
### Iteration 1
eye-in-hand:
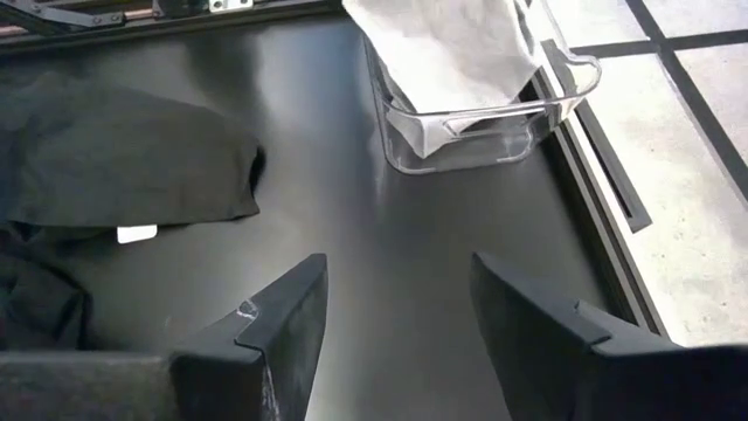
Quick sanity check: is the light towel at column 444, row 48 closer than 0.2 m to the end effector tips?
no

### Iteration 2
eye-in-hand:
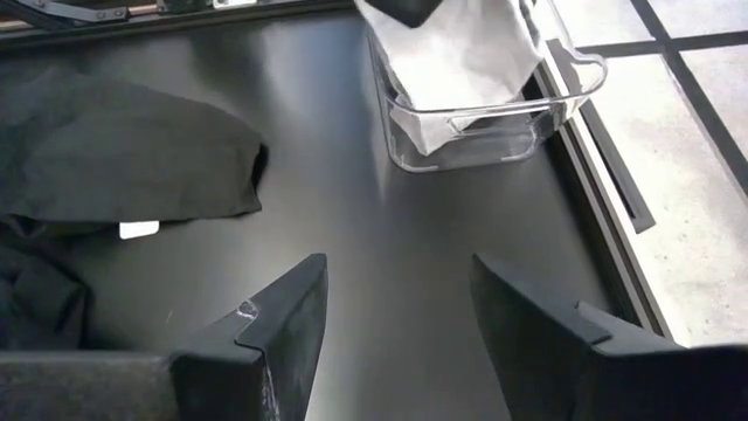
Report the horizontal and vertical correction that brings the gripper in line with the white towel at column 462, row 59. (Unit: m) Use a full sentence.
Pointing the fingers straight at the white towel at column 462, row 59 calls for a shift of 0.071 m right and 0.060 m up.
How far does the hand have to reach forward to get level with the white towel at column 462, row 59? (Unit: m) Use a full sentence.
The white towel at column 462, row 59 lies ahead of the gripper tips, along the gripper axis, by 0.275 m.

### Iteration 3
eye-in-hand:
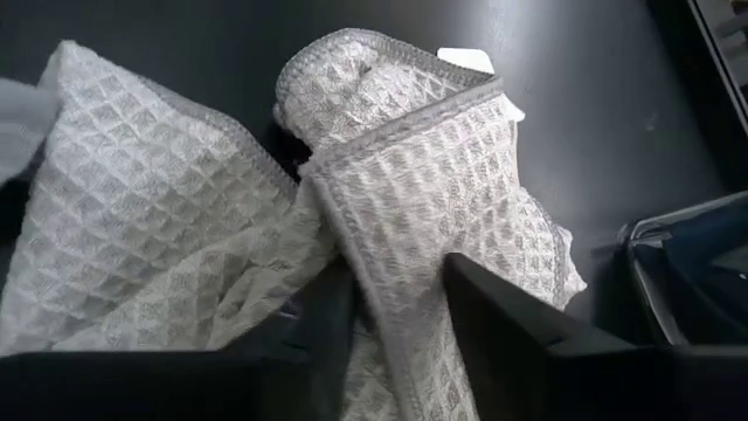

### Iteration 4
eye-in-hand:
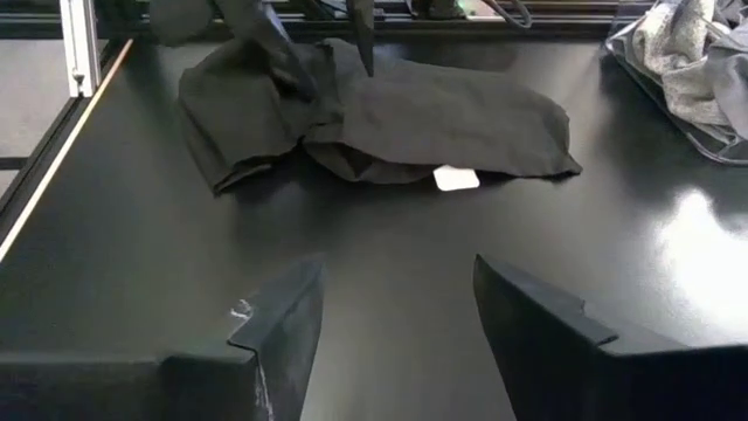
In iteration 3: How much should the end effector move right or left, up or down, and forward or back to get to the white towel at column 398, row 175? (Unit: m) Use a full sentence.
I can touch the white towel at column 398, row 175 with my fingertips by moving 0.004 m left, 0.029 m up and 0.002 m back.
